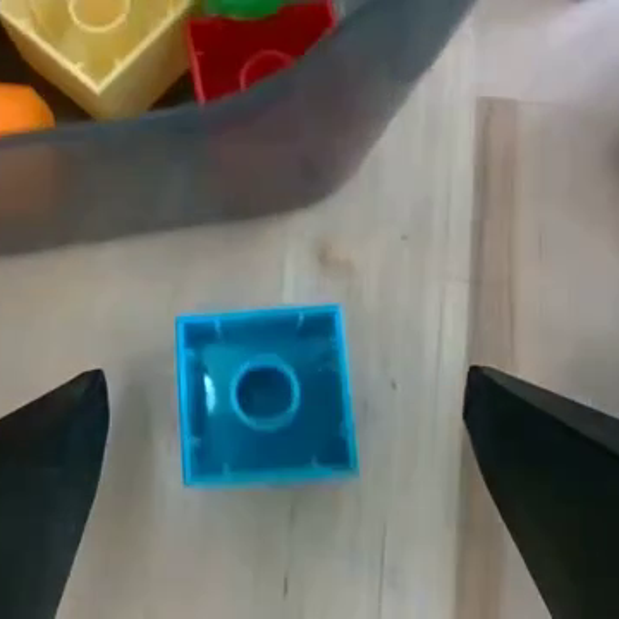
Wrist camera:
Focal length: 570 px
(1) Can you estimate how wide the small blue block at (262,361) actually is?
A. 6.2 centimetres
B. 3.5 centimetres
Solution: B
(2) What is the distance between the camera and the small blue block at (262,361)?
A. 7.1 centimetres
B. 4.2 centimetres
C. 2.5 centimetres
D. 11.8 centimetres
Solution: D
